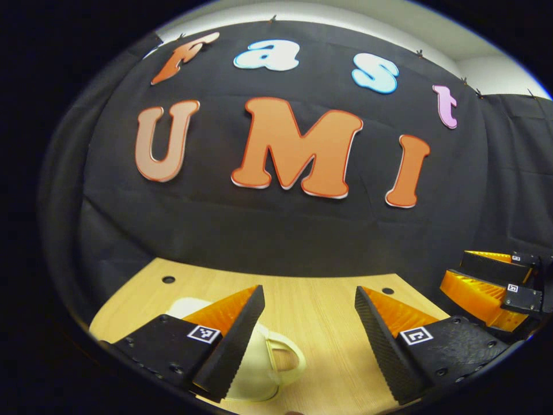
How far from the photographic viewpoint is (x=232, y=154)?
21.50 inches

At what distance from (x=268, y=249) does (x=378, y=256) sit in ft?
1.489

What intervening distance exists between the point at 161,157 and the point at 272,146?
0.405 meters

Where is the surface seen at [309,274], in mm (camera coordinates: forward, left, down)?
(695, -123, 310)

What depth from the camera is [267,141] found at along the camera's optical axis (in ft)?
1.736

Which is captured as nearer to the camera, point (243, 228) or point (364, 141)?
point (364, 141)

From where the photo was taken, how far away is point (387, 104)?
1.544ft

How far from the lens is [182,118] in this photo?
0.506 m

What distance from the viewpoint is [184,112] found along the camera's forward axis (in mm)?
499

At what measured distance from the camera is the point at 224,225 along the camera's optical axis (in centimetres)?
62.8

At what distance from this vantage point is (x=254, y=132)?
52.0 centimetres

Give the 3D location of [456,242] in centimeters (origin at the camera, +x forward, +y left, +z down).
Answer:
(62.5, -96.0, 21.7)

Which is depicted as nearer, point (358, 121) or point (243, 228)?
point (358, 121)

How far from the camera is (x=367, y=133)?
51.2 cm

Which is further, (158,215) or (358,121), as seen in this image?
(158,215)

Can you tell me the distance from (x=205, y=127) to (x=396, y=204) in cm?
73.3

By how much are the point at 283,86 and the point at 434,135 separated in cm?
61.8
